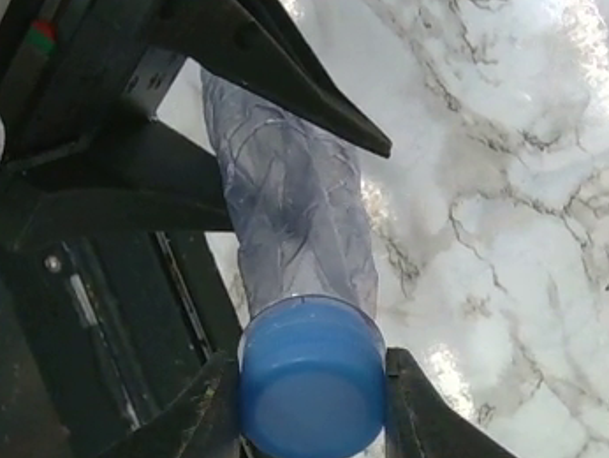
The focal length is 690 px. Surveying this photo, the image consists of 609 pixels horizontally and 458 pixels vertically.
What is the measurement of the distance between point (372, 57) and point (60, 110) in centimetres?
23.9

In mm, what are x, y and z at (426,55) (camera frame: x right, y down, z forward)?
(67, -94, 380)

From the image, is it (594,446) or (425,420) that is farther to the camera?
(594,446)

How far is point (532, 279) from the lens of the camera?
0.37 m

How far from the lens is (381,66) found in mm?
390

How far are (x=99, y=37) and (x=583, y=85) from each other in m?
0.26

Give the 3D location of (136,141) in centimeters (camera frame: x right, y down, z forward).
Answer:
(-5.6, -2.9, 23.8)

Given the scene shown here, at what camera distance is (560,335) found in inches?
14.25

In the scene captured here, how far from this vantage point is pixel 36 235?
18.6 centimetres

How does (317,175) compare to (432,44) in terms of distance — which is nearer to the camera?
(317,175)

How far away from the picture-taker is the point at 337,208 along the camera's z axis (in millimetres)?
197

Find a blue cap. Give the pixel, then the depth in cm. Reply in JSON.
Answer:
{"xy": [312, 402], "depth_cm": 13.5}

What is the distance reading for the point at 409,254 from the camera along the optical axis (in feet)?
1.28

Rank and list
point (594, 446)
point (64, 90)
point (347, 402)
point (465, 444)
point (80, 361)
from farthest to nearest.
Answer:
point (80, 361), point (594, 446), point (64, 90), point (347, 402), point (465, 444)

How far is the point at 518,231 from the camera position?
0.37 metres

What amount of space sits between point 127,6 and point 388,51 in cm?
24.7

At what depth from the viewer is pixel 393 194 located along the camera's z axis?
0.39 m

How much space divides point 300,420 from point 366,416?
0.01 metres
